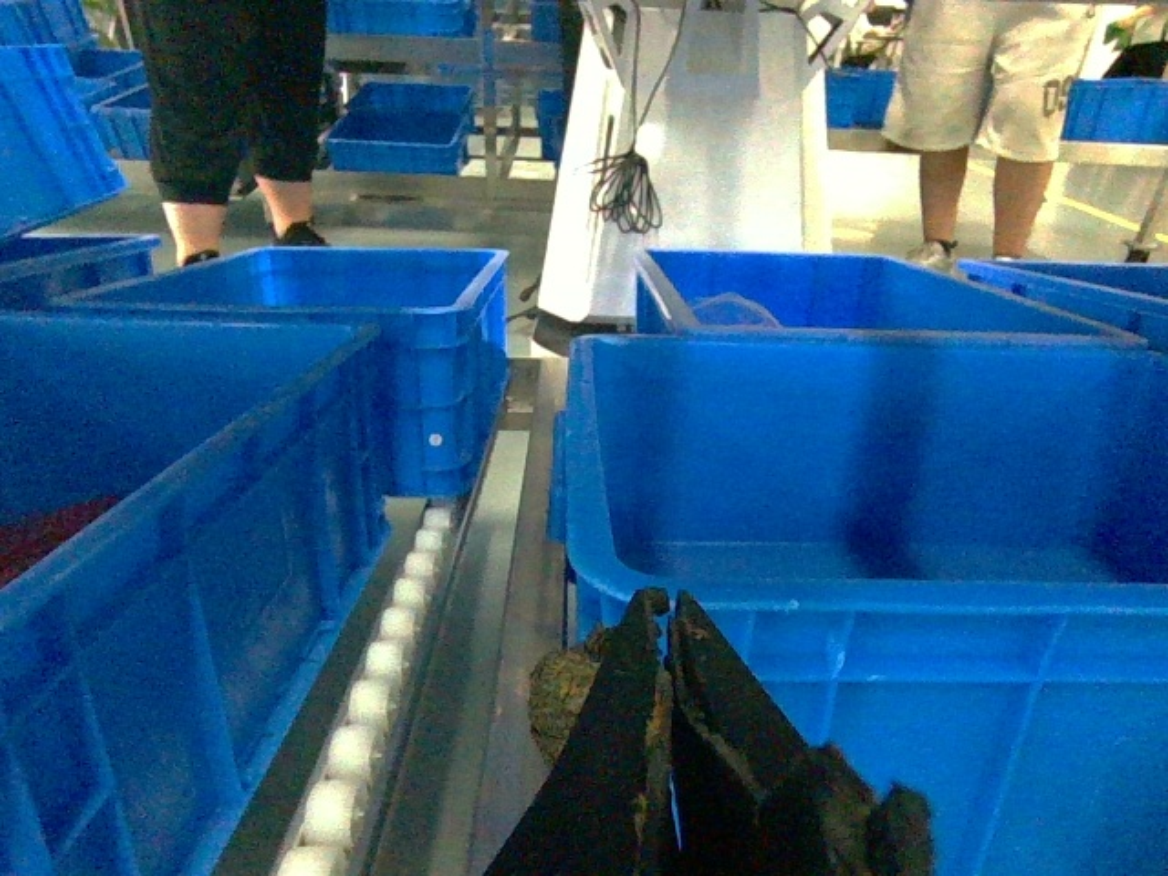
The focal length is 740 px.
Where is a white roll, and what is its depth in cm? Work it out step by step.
Pixel: (334, 811)
Endpoints: (305, 809), (362, 818)
Apparent span = sqrt((362 - 305)^2 + (818 - 809)^2) = 58 px
Real span ≈ 2.7 cm
Depth = focal length * real span / apparent span = 740 * 2.7 / 58 = 34.4 cm
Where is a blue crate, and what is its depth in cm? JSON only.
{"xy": [168, 639], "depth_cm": 27.0}
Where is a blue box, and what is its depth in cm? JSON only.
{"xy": [918, 530], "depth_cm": 56.9}
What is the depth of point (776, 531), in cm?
56.7
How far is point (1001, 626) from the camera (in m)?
0.216
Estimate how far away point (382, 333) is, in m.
0.560
